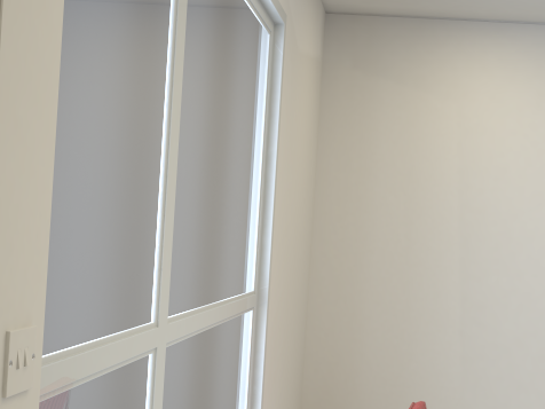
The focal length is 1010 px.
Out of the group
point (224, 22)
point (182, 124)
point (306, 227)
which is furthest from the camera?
point (306, 227)

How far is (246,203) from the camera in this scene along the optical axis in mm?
4804

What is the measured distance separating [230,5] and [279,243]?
1766mm

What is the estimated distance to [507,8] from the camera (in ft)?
22.4

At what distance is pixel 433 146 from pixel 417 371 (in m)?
1.63

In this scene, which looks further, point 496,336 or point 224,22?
point 496,336

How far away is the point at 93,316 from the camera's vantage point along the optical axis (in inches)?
102

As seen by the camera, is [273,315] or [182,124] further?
[273,315]

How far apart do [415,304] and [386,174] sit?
37.6 inches

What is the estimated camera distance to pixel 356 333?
286 inches

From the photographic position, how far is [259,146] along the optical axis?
5.08 m

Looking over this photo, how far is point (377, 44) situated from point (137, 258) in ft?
15.3

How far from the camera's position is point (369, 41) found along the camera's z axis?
732 centimetres

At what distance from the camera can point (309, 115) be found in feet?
22.0

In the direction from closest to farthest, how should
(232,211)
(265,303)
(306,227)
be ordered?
1. (232,211)
2. (265,303)
3. (306,227)

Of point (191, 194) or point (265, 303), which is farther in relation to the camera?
point (265, 303)

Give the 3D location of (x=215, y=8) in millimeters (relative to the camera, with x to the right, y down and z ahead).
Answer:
(-208, -732, 3856)

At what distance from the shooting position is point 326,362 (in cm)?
728

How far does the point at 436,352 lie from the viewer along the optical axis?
718 cm

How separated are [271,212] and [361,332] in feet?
7.52

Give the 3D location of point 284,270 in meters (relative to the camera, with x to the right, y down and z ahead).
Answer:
(0.07, 0.38, 5.84)

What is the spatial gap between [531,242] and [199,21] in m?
4.19

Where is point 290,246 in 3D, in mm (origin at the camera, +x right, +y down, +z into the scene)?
(108, 253, 6049)
